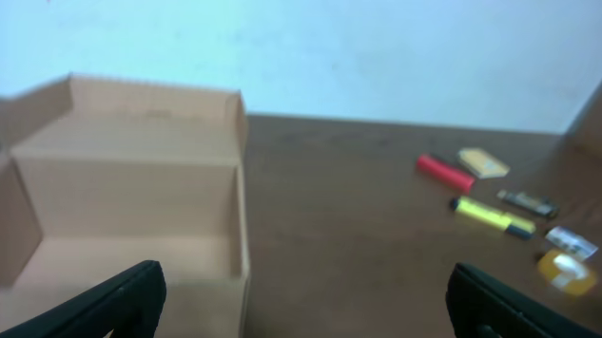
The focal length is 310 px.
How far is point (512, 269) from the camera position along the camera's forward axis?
390 mm

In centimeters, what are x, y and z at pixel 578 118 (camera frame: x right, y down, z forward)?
(82.0, -15.0, 89.6)

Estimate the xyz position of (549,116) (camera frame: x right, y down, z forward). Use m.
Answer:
(0.711, -0.151, 0.869)

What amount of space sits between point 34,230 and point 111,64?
362 millimetres

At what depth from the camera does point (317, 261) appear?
0.344m

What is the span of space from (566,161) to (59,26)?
107.9 cm

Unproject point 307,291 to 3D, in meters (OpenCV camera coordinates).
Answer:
(0.007, 0.123, 0.311)

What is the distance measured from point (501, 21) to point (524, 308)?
81.1 cm

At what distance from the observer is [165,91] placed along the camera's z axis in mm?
379

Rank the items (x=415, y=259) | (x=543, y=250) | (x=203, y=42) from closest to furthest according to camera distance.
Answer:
(x=415, y=259) < (x=543, y=250) < (x=203, y=42)

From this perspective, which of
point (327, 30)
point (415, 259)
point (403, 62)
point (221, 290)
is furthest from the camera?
point (403, 62)

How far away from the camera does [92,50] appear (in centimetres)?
52.9

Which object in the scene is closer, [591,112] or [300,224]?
[300,224]

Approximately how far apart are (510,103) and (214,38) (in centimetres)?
75.7

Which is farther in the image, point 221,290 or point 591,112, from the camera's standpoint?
point 591,112

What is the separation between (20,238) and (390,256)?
0.371 metres

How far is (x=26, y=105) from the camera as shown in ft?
0.888

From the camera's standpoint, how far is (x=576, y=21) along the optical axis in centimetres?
72.3

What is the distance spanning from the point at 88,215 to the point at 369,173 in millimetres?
392

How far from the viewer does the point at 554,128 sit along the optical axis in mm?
901

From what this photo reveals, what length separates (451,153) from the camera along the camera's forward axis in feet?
2.123

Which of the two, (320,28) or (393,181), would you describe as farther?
(320,28)

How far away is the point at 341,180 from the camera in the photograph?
485mm
